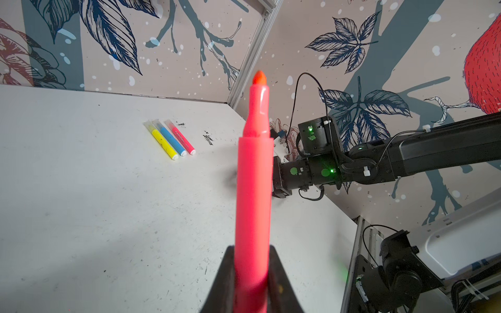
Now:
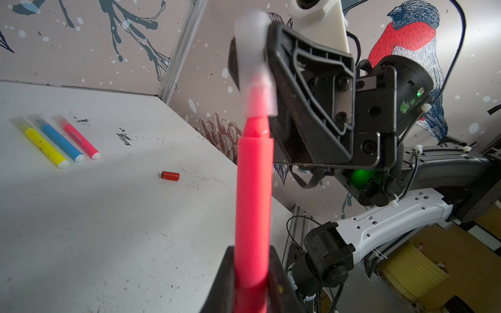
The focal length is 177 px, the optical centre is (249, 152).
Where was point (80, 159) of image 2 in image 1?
[184, 154]
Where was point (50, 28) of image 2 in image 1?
[164, 55]
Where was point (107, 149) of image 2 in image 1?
[199, 147]
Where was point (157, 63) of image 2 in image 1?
[229, 75]
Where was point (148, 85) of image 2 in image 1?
[220, 94]
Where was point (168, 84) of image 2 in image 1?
[236, 92]
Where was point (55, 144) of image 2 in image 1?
[168, 141]
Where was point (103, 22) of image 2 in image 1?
[196, 45]
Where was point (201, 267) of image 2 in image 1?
hidden
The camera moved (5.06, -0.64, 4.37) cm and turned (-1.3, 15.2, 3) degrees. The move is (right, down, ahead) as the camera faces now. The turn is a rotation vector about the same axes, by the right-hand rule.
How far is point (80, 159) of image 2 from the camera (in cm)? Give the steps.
Same point in image 1: (184, 154)
Lens distortion: small
With the camera's turn undone = (184, 154) rotated by (1.3, -15.2, -3) degrees = (124, 155)
Parallax in x = 124 - 80 = 44 px
Pixels from centre = 124 - 249 = -125 px
Depth = (focal length * move right - pixels from centre * move ahead) / parallax = (177 * 5.06 - (-125) * 4.37) / 44 = (895.62 - (-546.25)) / 44 = 1441.87 / 44 = 32.8 cm
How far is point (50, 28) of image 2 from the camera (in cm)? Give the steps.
Same point in image 1: (164, 55)
Lens distortion: small, but non-square pixels can throw off triangulation
Estimated depth: about 42.6 cm
